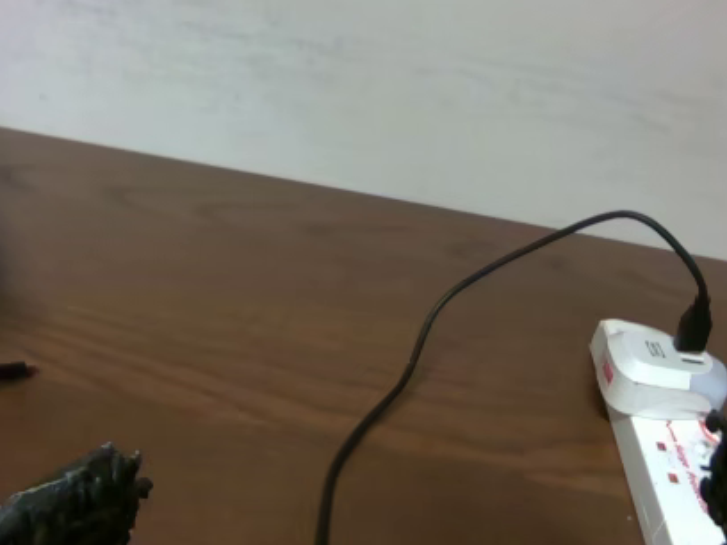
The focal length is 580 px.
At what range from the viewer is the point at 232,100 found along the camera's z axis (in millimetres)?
594

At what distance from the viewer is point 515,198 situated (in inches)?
23.49

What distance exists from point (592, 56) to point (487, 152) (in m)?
0.130

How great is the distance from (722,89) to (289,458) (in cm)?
50.0

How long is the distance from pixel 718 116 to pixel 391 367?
0.408 m

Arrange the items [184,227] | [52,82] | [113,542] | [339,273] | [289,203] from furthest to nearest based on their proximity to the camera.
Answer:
1. [52,82]
2. [289,203]
3. [184,227]
4. [339,273]
5. [113,542]

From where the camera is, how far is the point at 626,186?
1.868 ft

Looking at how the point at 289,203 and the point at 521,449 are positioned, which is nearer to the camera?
the point at 521,449

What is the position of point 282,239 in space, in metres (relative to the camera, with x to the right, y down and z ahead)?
(-0.069, -0.028, 0.507)

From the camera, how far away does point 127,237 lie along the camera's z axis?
487 mm

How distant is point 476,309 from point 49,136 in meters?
0.516

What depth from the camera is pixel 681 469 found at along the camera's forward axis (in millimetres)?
280

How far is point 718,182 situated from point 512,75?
9.20 inches

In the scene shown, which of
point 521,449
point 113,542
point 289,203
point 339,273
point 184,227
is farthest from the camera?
point 289,203

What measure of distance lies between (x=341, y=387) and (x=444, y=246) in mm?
215

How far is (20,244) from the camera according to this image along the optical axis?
18.28 inches

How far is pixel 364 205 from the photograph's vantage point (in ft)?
1.925

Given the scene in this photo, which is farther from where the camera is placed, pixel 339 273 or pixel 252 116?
pixel 252 116

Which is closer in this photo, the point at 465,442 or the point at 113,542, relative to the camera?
the point at 113,542

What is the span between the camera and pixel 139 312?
402 millimetres

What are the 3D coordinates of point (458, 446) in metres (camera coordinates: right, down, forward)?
(0.054, 0.097, 0.318)

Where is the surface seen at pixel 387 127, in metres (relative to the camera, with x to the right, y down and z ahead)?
(0.025, -0.146, 0.583)

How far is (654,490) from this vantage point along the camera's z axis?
0.268 meters
